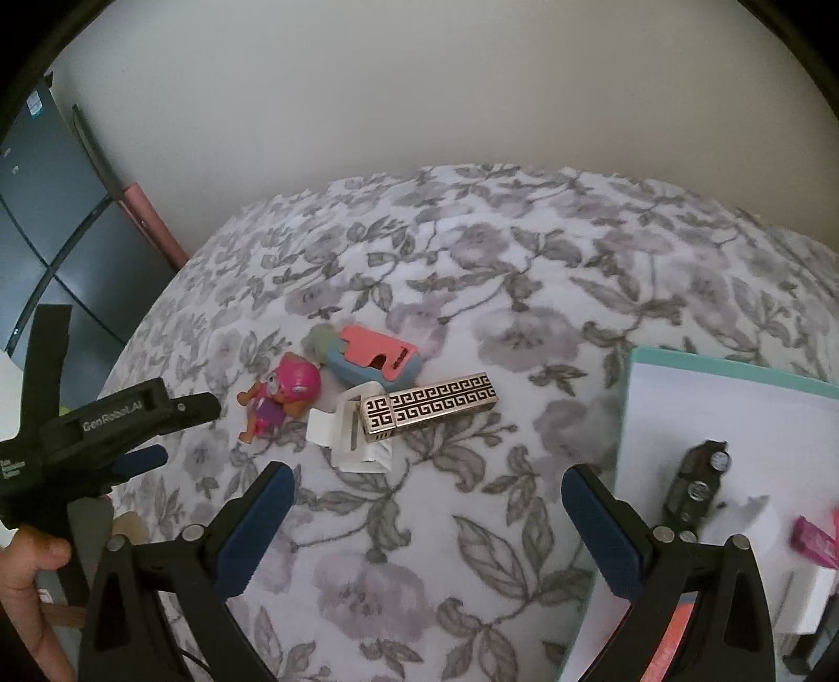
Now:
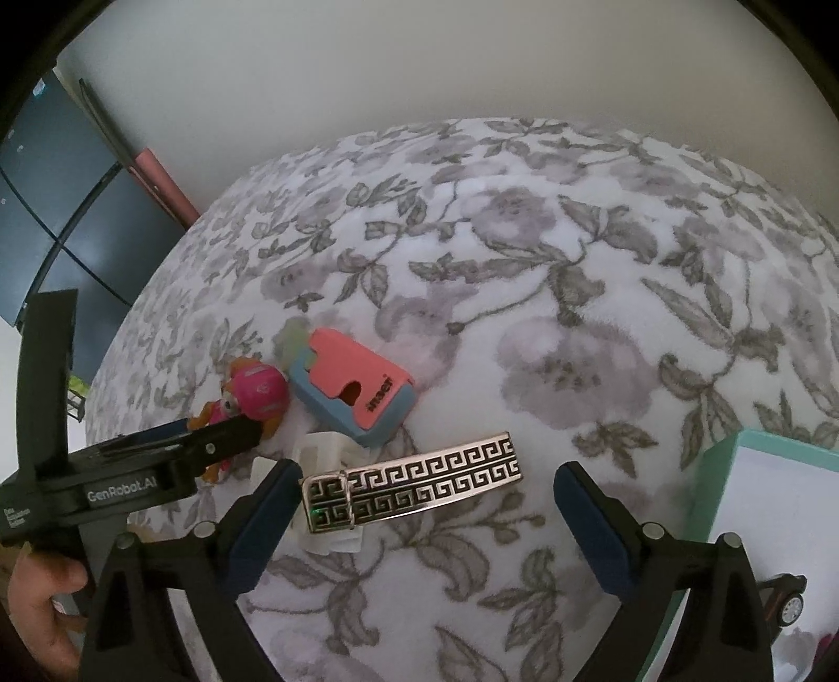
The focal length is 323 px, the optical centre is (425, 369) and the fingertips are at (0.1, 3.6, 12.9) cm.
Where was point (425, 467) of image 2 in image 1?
[436, 390]
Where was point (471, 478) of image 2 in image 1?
[465, 397]
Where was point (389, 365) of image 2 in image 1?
[403, 342]
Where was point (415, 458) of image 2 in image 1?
[430, 386]
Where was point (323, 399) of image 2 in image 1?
[357, 369]
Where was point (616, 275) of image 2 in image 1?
[550, 277]
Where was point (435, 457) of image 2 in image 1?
[442, 385]
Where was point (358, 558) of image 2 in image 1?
[389, 477]
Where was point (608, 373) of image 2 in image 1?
[548, 337]
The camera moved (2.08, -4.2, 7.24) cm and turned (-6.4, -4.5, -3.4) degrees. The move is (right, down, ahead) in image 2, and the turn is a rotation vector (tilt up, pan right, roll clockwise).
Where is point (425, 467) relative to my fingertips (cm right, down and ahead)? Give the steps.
In image 1: (436, 390)
Lens distortion: small
Corrected for the turn = (436, 390) rotated by (6.4, 4.5, 3.4) degrees = (461, 355)
Parallax in y = 355 - 467 = -112 px
Pixels from centre = 355 - 369 = -14 px
Depth = (focal length * move down - pixels from centre * move ahead) / parallax = (323 * (-4.2) - (-14) * 7.24) / (-112) = (-1356.6 - (-101.36)) / (-112) = -1255.24 / (-112) = 11.2 cm
Right of the camera = (x - centre x) * depth / focal length = (425 - 425) * 11.2 / 323 = 0.0 cm
Down from the camera = (y - centre y) * depth / focal length = (467 - 369) * 11.2 / 323 = 3.4 cm
Offset = (right, down, depth) - fingertips = (0.0, 3.4, 11.2) - (0.1, 3.6, 12.9) = (-0.1, -0.2, -1.7) cm
Between the fingers? yes
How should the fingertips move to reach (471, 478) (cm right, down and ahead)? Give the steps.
In image 1: (465, 397)
Lens distortion: small
Corrected for the turn = (465, 397) rotated by (6.4, 4.5, 3.4) degrees = (490, 364)
Parallax in y = 364 - 478 = -114 px
Pixels from centre = 364 - 369 = -5 px
Depth = (focal length * move down - pixels from centre * move ahead) / parallax = (323 * (-4.2) - (-5) * 7.24) / (-114) = (-1356.6 - (-36.2)) / (-114) = -1320.4 / (-114) = 11.6 cm
Right of the camera ≈ 1.7 cm
Down from the camera ≈ 4.1 cm
Offset = (right, down, depth) - fingertips = (1.7, 4.1, 11.6) - (0.1, 3.6, 12.9) = (1.6, 0.5, -1.3) cm
Between the fingers? yes
